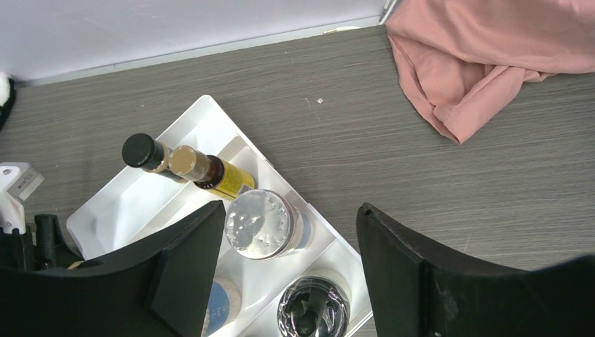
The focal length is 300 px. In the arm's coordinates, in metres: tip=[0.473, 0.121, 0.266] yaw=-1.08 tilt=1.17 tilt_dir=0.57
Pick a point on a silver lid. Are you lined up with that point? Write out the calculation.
Silver lid: pixel (259, 220)
Where the gripper would land if lowered straight down: (329, 241)
Error right in the picture ≈ -0.045 m
Error up in the picture ≈ 0.008 m
Picture right, in the arm's axes = (cos(yaw), sin(yaw)) = (cos(-1.08), sin(-1.08)) = (0.471, -0.882)
Picture up, in the arm's axes = (-sin(yaw), cos(yaw)) = (0.882, 0.471)
Move = error right × picture right + error up × picture up = -0.045 × (0.471, -0.882) + 0.008 × (0.882, 0.471) = (-0.014, 0.043) m
New position = tip + move = (0.473, 0.121) + (-0.014, 0.043) = (0.459, 0.164) m
Length of the move = √((-0.014)² + 0.043²) = 0.045 m
Lined up (within 0.02 m)? 0.045 ≥ 0.02, so no
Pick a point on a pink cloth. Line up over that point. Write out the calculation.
Pink cloth: pixel (476, 45)
Where the gripper would land if lowered straight down: (329, 241)
Error right in the picture ≈ 0.178 m
Error up in the picture ≈ 0.205 m
Picture right, in the arm's axes = (cos(yaw), sin(yaw)) = (cos(-1.08), sin(-1.08)) = (0.471, -0.882)
Picture up, in the arm's axes = (-sin(yaw), cos(yaw)) = (0.882, 0.471)
Move = error right × picture right + error up × picture up = 0.178 × (0.471, -0.882) + 0.205 × (0.882, 0.471) = (0.265, -0.060) m
New position = tip + move = (0.473, 0.121) + (0.265, -0.060) = (0.738, 0.061) m
Length of the move = √(0.265² + (-0.060)²) = 0.272 m
Lined up before the move (within 0.02 m)? 0.272 ≥ 0.02, so no
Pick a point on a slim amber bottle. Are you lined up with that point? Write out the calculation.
Slim amber bottle: pixel (215, 175)
Where the gripper would land if lowered straight down: (329, 241)
Error right in the picture ≈ -0.104 m
Error up in the picture ≈ 0.060 m
Picture right, in the arm's axes = (cos(yaw), sin(yaw)) = (cos(-1.08), sin(-1.08)) = (0.471, -0.882)
Picture up, in the arm's axes = (-sin(yaw), cos(yaw)) = (0.882, 0.471)
Move = error right × picture right + error up × picture up = -0.104 × (0.471, -0.882) + 0.060 × (0.882, 0.471) = (0.004, 0.120) m
New position = tip + move = (0.473, 0.121) + (0.004, 0.120) = (0.477, 0.241) m
Length of the move = √(0.004² + 0.120²) = 0.120 m
Lined up (within 0.02 m)? 0.120 ≥ 0.02, so no
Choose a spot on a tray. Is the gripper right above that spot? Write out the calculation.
Tray: pixel (104, 226)
Where the gripper would land if lowered straight down: (329, 241)
Error right in the picture ≈ -0.331 m
Error up in the picture ≈ 0.026 m
Picture right, in the arm's axes = (cos(yaw), sin(yaw)) = (cos(-1.08), sin(-1.08)) = (0.471, -0.882)
Picture up, in the arm's axes = (-sin(yaw), cos(yaw)) = (0.882, 0.471)
Move = error right × picture right + error up × picture up = -0.331 × (0.471, -0.882) + 0.026 × (0.882, 0.471) = (-0.133, 0.304) m
New position = tip + move = (0.473, 0.121) + (-0.133, 0.304) = (0.340, 0.425) m
Length of the move = √((-0.133)² + 0.304²) = 0.332 m
Lined up (within 0.02 m)? 0.332 ≥ 0.02, so no
